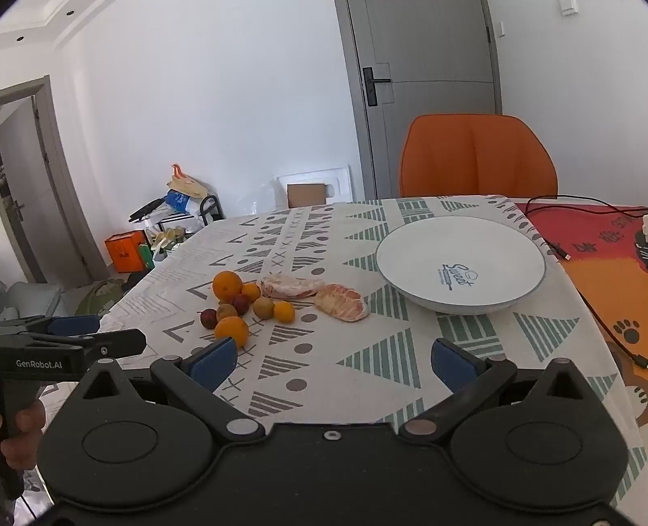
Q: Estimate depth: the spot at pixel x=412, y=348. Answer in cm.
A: Its depth is about 27.1 centimeters.
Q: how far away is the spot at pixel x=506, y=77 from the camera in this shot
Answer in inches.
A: Estimated at 47.5 inches.
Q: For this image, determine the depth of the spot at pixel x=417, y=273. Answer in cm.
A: It's roughly 36.3 centimeters from the lens.
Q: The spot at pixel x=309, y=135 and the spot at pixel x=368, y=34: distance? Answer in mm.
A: 718 millimeters or so.
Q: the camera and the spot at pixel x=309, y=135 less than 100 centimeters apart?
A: nope
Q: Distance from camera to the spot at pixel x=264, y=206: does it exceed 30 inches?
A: yep
